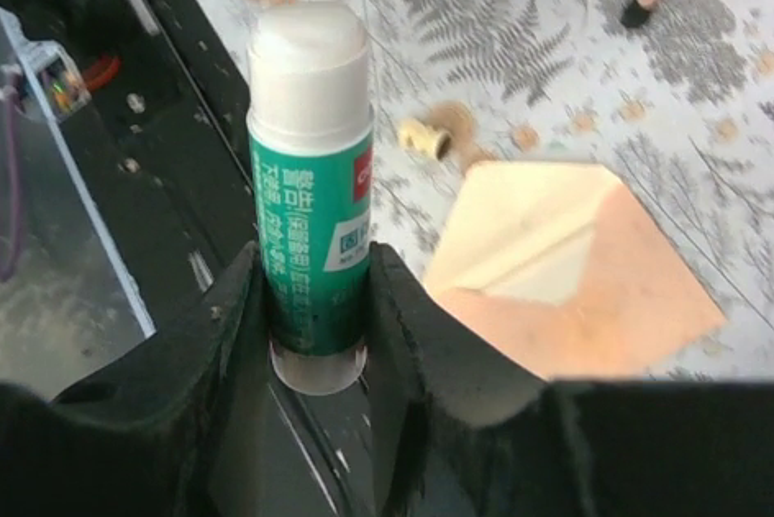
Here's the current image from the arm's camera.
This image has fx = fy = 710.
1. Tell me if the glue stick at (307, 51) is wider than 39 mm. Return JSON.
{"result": false}
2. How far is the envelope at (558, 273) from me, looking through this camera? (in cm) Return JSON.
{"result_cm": 49.1}
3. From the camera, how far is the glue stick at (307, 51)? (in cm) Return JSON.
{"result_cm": 9.5}
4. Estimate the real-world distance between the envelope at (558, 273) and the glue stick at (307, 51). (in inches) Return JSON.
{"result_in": 17.3}
